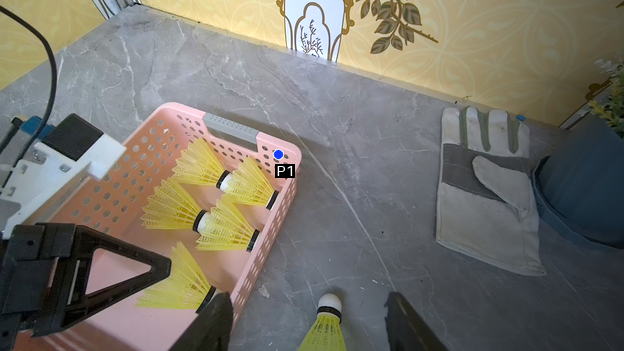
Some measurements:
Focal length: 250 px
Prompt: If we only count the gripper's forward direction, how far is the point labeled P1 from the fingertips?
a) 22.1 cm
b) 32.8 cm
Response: a)

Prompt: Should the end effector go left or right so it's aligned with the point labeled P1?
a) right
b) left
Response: b)

